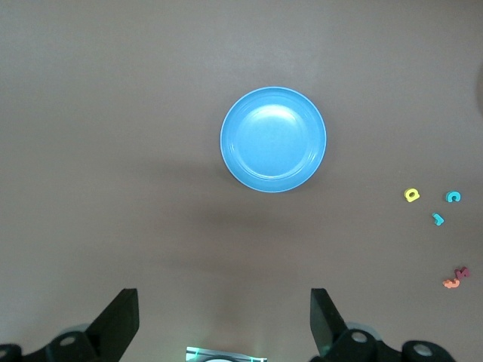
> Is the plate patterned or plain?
It is plain, with no printed pattern.
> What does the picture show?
A blue plate and a few small colourful pieces lie on a plain grey-brown surface, with two black gripper fingers at the bottom edge.
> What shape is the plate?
Round
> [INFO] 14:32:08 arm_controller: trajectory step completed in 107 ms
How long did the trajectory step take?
107 ms
> i need the depth for the empty blue plate at pixel (274, 139)
In inches, please. Digits only.
22.2
> What planar nudge makes the fingers point straight at the empty blue plate at pixel (274, 139) (inches)? Digits only. Positive means right and up.
2.7, 4.4
